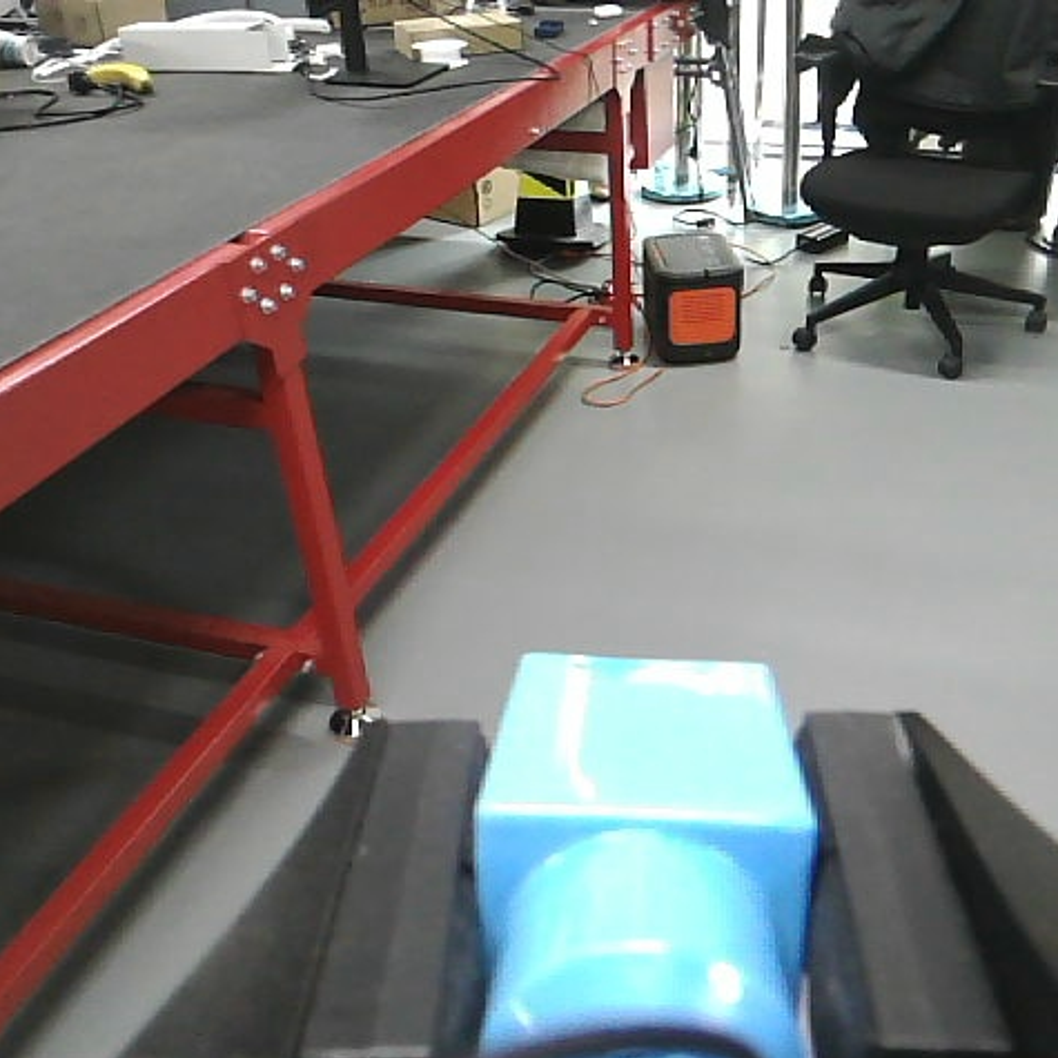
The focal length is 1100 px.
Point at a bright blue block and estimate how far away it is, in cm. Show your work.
Position in the image: (644, 823)
Edges: (477, 853), (809, 867)
Span in pixels = √((809 - 477)² + (867 - 853)²) = 332 px
Actual span ≈ 2.8 cm
Depth = focal length · actual span / span in pixels = 1100 · 2.8 / 332 = 9.3 cm
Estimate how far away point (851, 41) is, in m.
2.774
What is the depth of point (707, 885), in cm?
8.9
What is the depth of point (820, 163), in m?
2.794
